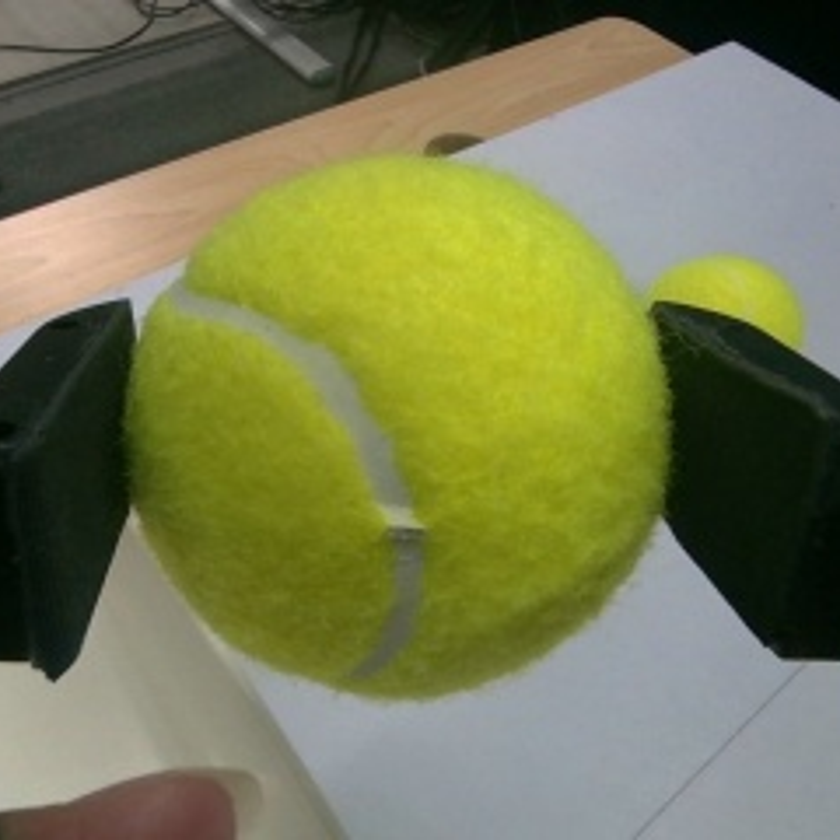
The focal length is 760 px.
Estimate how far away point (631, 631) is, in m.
0.273
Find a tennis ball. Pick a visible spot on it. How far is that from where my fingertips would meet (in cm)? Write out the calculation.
Where the fingertips would meet: at (372, 387), depth ≈ 10.8 cm
Tennis ball: at (397, 400), depth ≈ 6.3 cm
Forward = object depth − fingertip depth = 6.3 − 10.8 = -4.5 cm
Right of the fingertips ≈ 0.0 cm
Down from the fingertips ≈ 0.3 cm
Distance = √(forward² + right² + down²) = √((-4.5)² + 0.0² + 0.3²) = 4.5 cm
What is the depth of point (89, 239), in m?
0.410
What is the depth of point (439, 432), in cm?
6.2
